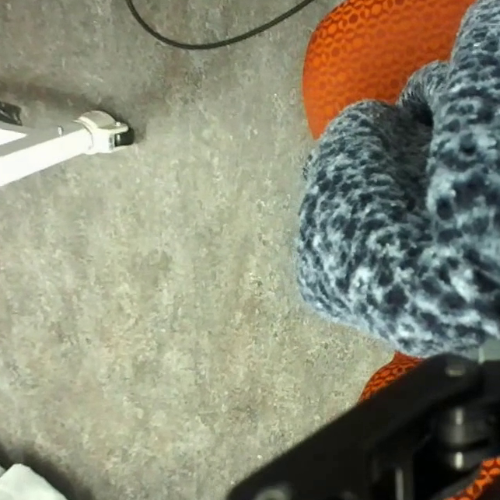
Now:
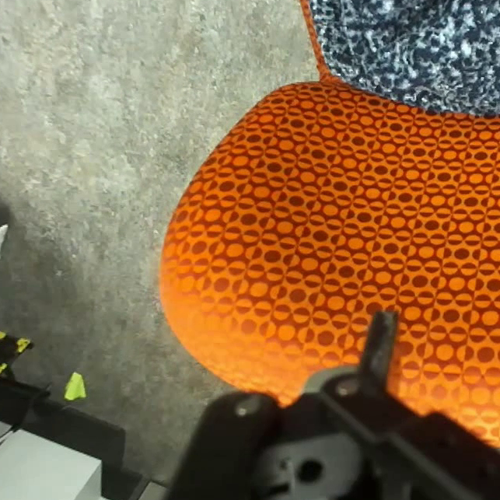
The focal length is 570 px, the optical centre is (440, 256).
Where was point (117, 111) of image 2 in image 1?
[190, 378]
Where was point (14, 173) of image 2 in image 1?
[95, 456]
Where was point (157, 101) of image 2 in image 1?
[225, 361]
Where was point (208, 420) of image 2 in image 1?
on the gripper
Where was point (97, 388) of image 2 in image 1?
out of view
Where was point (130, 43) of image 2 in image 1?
[198, 318]
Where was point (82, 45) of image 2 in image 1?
[156, 329]
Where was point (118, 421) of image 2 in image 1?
out of view
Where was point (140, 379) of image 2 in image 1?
out of view
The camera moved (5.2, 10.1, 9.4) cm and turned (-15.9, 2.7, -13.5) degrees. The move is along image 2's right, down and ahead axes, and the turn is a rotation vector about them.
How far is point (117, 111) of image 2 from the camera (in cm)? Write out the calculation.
In image 1: (190, 378)
Lens distortion: small
Without the rotation = (190, 378) rotated by (15.9, -2.7, 13.5) degrees = (156, 155)
Disparity in y = 155 - 111 = 44 px
Pixels from centre = 155 - 256 = -101 px
Depth = (focal length · move down - pixels from centre · move ahead) / disparity = (570 · 10.1 - (-101) · 9.4) / 44 = (5757 - (-949.4)) / 44 = 6706.4 / 44 = 152.4 cm
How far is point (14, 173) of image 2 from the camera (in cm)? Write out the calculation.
In image 1: (95, 456)
Lens distortion: small
Without the rotation = (95, 456) rotated by (15.9, -2.7, 13.5) degrees = (52, 208)
Disparity in x = 52 - 14 = 38 px
Pixels from centre = 52 - 440 = -388 px
Depth = (focal length · move right - pixels from centre · move ahead) / disparity = (570 · 5.2 - (-388) · 9.4) / 38 = (2964 - (-3647.2)) / 38 = 6611.2 / 38 = 174.0 cm
